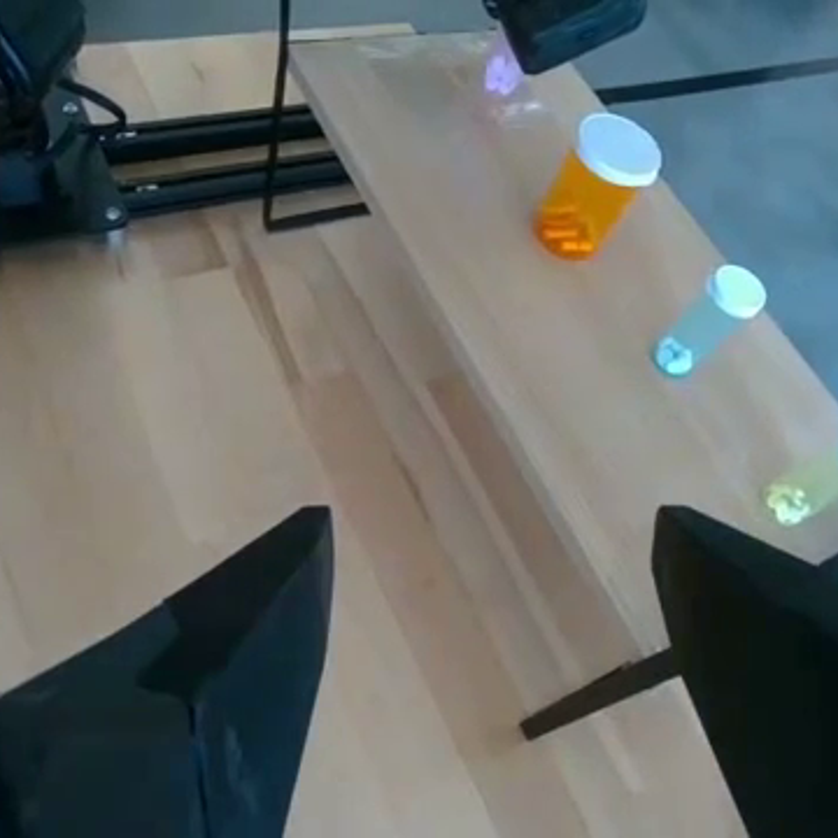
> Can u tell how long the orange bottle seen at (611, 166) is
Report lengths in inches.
3.0 inches.
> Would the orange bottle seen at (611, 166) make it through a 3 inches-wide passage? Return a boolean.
True
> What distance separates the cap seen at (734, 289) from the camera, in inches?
13.9 inches.
